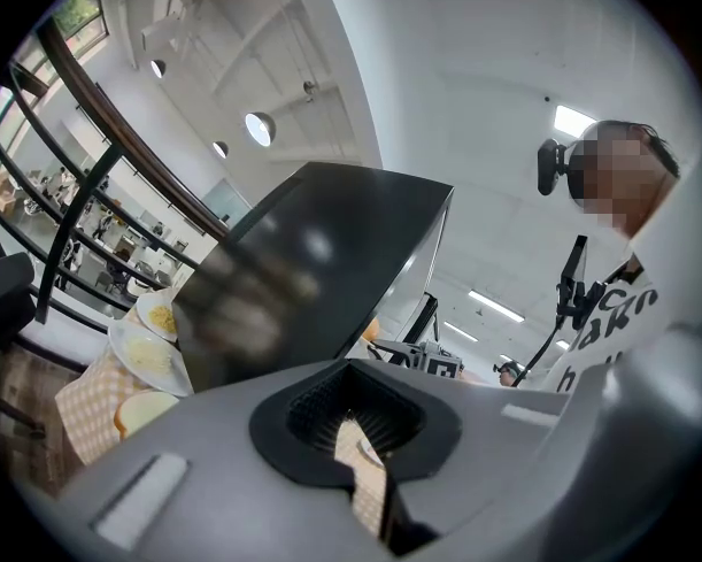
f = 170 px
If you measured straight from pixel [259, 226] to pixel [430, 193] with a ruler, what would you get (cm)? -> about 29.1 cm
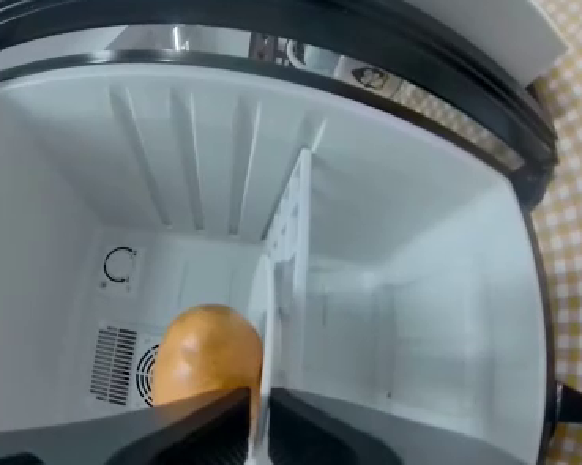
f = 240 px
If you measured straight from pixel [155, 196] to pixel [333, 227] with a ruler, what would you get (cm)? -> about 18.7 cm
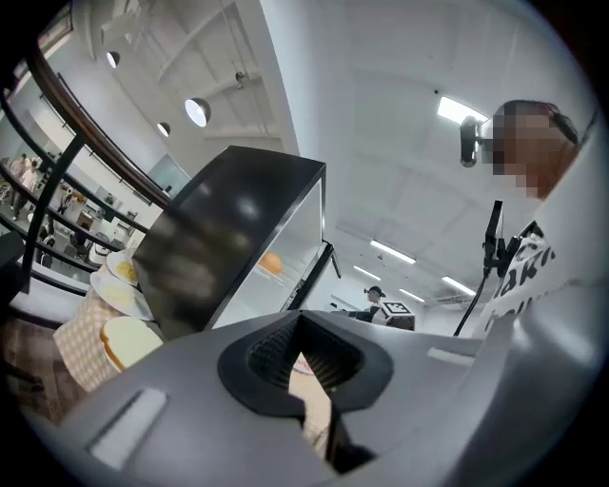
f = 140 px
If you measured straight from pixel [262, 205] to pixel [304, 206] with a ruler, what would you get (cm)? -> about 18.9 cm
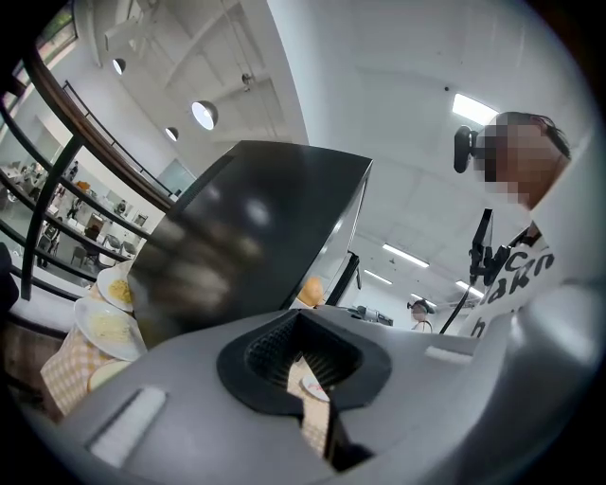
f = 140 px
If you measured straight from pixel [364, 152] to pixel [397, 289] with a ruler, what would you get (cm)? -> about 586.9 cm
